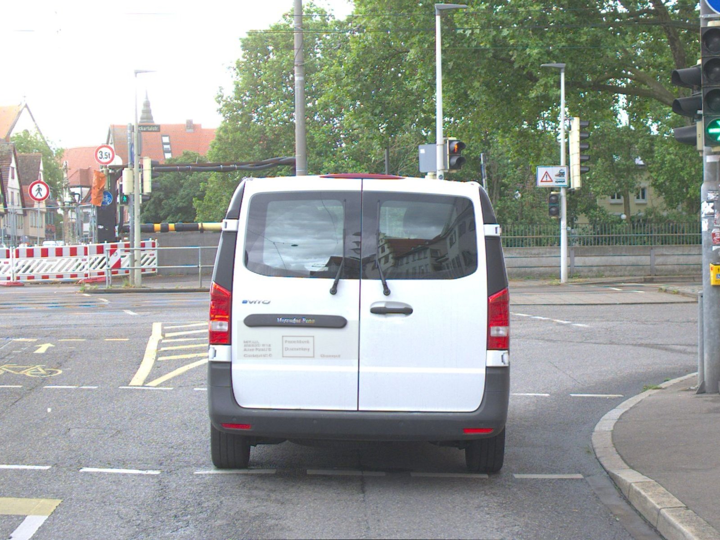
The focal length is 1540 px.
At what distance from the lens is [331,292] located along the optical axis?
878 centimetres

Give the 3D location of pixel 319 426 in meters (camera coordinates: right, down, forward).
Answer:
(-0.23, 0.88, 8.70)

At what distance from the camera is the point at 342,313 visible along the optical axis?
8.78m

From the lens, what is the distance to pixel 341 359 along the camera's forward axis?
8.79m

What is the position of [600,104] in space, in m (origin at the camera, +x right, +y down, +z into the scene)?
(7.07, -4.83, 45.17)

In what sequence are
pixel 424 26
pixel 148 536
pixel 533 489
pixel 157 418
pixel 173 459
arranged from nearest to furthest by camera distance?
pixel 148 536 → pixel 533 489 → pixel 173 459 → pixel 157 418 → pixel 424 26

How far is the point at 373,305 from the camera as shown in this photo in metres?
8.78

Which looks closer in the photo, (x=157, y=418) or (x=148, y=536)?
(x=148, y=536)

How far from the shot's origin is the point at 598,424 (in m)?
12.6

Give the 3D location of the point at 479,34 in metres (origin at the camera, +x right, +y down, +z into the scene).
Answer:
(2.94, -5.79, 38.10)

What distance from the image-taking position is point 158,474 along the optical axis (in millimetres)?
9664

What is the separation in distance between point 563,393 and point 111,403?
435 centimetres

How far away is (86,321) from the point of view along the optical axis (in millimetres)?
24082

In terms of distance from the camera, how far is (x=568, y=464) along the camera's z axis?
1036cm

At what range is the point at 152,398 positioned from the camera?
13.6 metres

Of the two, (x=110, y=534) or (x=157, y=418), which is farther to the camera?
(x=157, y=418)

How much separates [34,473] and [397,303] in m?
2.54

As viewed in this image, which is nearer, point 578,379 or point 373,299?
point 373,299

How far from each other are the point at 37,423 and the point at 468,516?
4.57m

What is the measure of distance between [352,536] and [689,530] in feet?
5.50

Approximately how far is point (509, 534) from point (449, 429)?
0.85m

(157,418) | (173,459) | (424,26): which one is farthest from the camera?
(424,26)

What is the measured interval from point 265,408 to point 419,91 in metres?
36.6
